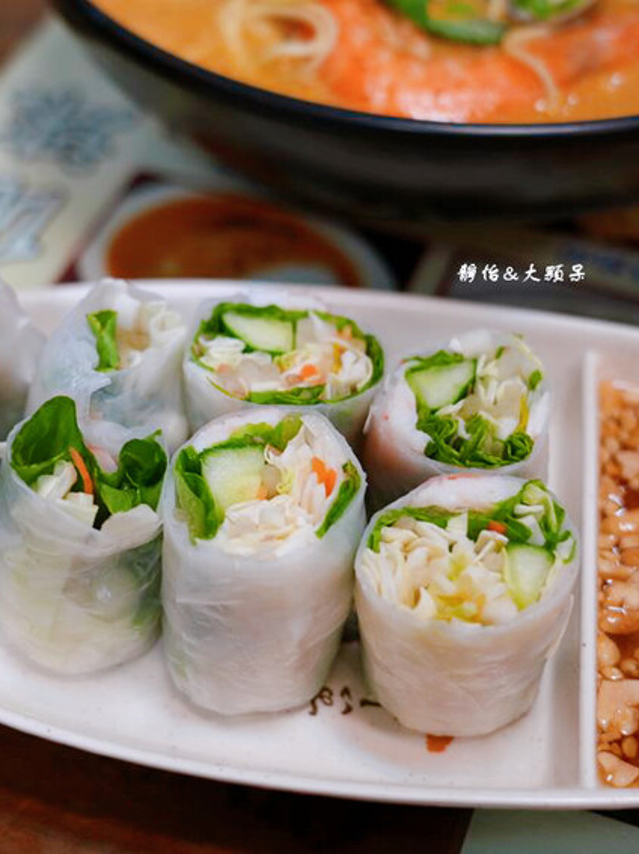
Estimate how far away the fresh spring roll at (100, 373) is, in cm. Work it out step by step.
Opposite edges: (30, 392), (189, 431)
Actual span ≈ 3.8 cm
Apparent span = √((189 - 30)² + (431 - 392)²) = 164 px
Focal length ≈ 1490 px
Distance from the camera = focal length × actual span / apparent span = 1490 × 3.8 / 164 = 34.5 cm
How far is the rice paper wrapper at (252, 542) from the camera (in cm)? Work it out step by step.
Opposite edges: (263, 408), (263, 714)
Actual span ≈ 6.3 cm
Apparent span = 714 - 408 = 306 px
Distance from the camera = focal length × actual span / apparent span = 1490 × 6.3 / 306 = 30.7 cm
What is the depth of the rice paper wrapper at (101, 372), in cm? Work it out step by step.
Opposite edges: (29, 392), (188, 430)
Actual span ≈ 3.8 cm
Apparent span = √((188 - 29)² + (430 - 392)²) = 163 px
Distance from the camera = focal length × actual span / apparent span = 1490 × 3.8 / 163 = 34.7 cm
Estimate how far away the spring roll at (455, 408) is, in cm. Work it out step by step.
Opposite edges: (364, 425), (548, 423)
Actual span ≈ 4.2 cm
Apparent span = √((548 - 364)² + (425 - 423)²) = 184 px
Distance from the camera = focal length × actual span / apparent span = 1490 × 4.2 / 184 = 34.0 cm
